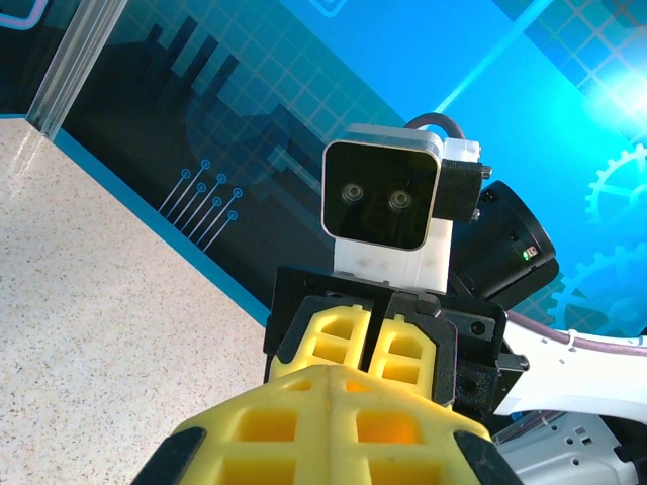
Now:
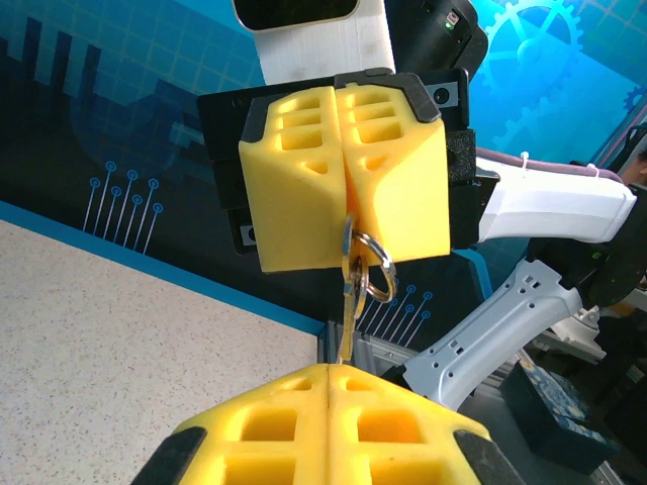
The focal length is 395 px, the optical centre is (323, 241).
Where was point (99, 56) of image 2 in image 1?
[235, 66]
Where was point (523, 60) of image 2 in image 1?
[635, 201]
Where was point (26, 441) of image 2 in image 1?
[60, 414]
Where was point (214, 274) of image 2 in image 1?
[260, 293]
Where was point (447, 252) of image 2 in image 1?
moved
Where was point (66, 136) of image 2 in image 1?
[177, 125]
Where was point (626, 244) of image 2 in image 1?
moved
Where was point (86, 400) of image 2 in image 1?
[119, 389]
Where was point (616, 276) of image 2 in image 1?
moved
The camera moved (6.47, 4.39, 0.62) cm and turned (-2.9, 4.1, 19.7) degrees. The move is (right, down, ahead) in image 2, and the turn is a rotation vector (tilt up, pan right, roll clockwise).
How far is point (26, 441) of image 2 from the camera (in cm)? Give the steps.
Match in image 1: (60, 414)
Lens distortion: small
Without the rotation = (60, 414) rotated by (2.9, -4.1, -19.7) degrees = (99, 482)
Shift in x = 99 - 26 = 73 px
Pixels from centre = 99 - 323 = -224 px
Depth = (focal length · move right - pixels from centre · move ahead) / shift = (395 · 6.47 - (-224) · 0.62) / 73 = (2555.65 - (-138.88)) / 73 = 2694.53 / 73 = 36.9 cm
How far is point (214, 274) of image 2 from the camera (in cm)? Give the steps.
Match in image 1: (260, 293)
Lens distortion: small
Without the rotation = (260, 293) rotated by (2.9, -4.1, -19.7) degrees = (250, 297)
Shift in x = 250 - 214 = 36 px
Pixels from centre = 250 - 323 = -73 px
Depth = (focal length · move right - pixels from centre · move ahead) / shift = (395 · 6.47 - (-73) · 0.62) / 36 = (2555.65 - (-45.26)) / 36 = 2600.91 / 36 = 72.2 cm
